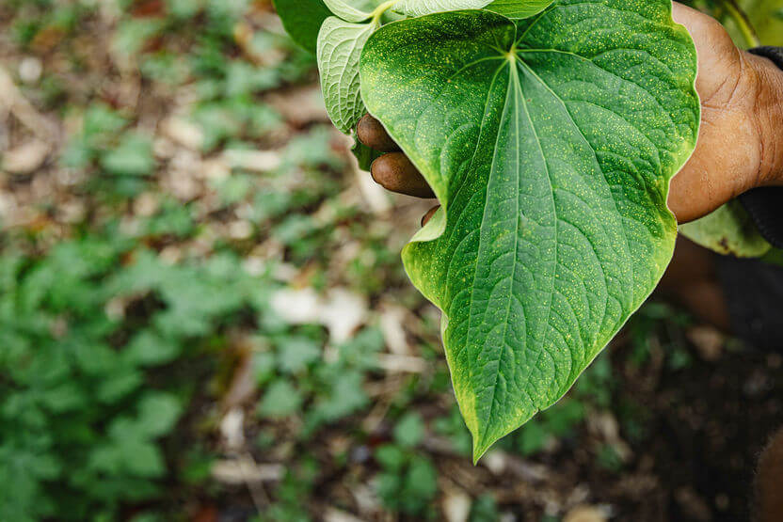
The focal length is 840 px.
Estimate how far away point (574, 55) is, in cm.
32.7
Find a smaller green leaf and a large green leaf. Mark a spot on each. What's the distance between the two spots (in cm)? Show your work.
Smaller green leaf: at (487, 1), depth ≈ 29.7 cm
Large green leaf: at (538, 158), depth ≈ 33.2 cm
Difference across the image ≈ 5.8 cm
Depth difference = 33.2 - 29.7 = 3.5 cm
Distance = sqrt(difference across the image^2 + depth difference^2) = sqrt(5.8^2 + 3.5^2) = 6.8 cm
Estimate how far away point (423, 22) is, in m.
0.31
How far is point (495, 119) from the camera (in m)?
0.33
